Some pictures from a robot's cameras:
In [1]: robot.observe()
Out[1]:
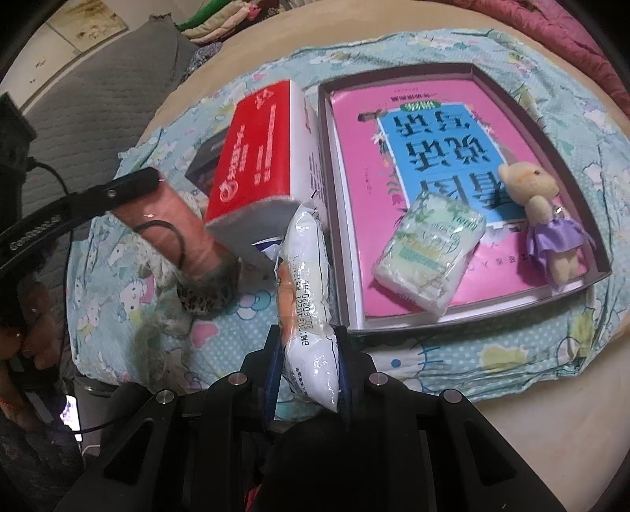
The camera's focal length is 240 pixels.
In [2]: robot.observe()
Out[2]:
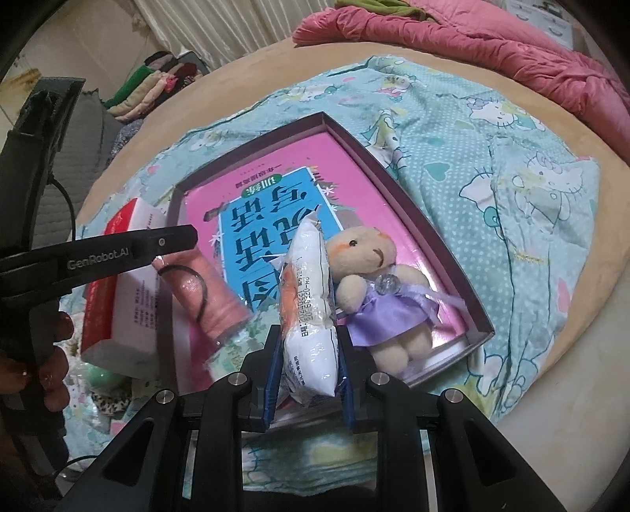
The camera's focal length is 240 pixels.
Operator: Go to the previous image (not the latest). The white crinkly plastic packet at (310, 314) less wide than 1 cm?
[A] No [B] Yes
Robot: A
